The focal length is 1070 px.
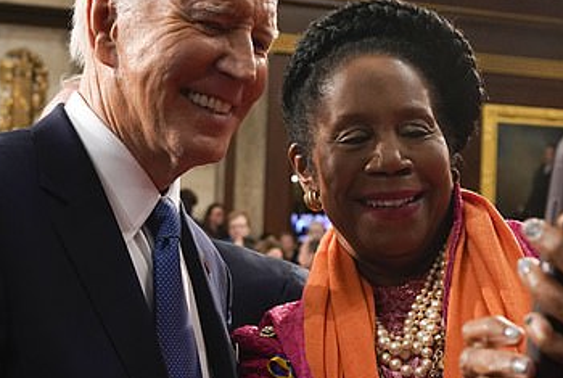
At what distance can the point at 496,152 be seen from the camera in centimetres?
1234

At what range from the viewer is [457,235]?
1.73m

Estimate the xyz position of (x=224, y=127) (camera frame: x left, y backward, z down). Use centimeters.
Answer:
(10, -179, -10)

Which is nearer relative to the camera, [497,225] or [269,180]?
[497,225]

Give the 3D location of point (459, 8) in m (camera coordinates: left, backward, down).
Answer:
(-1.94, -11.73, -1.97)

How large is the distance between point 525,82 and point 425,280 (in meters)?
11.2

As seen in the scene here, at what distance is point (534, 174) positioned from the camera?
1227 centimetres

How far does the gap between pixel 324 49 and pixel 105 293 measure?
0.57m

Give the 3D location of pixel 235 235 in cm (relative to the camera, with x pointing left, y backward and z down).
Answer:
(37, -870, 38)

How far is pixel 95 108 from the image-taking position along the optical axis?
1822mm

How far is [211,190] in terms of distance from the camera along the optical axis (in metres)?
11.6

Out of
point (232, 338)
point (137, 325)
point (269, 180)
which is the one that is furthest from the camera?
point (269, 180)

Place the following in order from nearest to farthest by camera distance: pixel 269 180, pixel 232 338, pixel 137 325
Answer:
pixel 137 325
pixel 232 338
pixel 269 180

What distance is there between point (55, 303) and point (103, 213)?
0.60 ft

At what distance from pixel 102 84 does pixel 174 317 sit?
0.42m

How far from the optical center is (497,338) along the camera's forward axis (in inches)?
45.5

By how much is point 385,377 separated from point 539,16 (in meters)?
11.0

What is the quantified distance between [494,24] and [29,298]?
11136mm

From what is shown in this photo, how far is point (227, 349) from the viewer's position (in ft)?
5.93

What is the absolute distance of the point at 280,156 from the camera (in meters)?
11.4

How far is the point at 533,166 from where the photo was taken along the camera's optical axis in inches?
488

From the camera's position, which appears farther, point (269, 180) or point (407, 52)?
point (269, 180)

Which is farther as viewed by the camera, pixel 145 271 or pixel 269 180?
pixel 269 180
